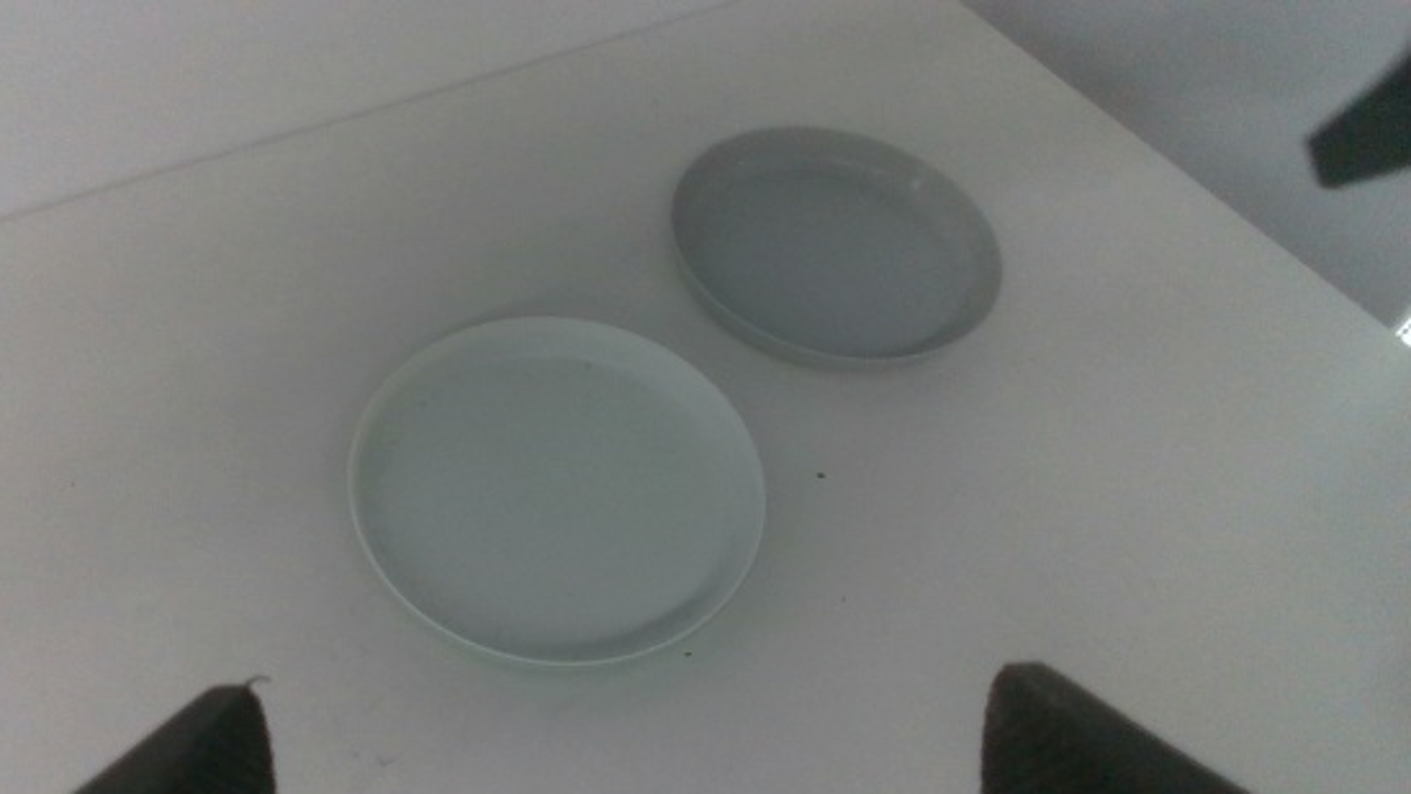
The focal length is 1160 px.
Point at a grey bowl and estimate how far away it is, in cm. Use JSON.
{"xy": [836, 245], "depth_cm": 65.8}
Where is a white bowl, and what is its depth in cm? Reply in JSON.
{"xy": [556, 484], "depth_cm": 53.7}
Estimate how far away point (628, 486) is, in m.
0.542
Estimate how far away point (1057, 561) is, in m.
0.543
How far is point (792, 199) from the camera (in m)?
0.676
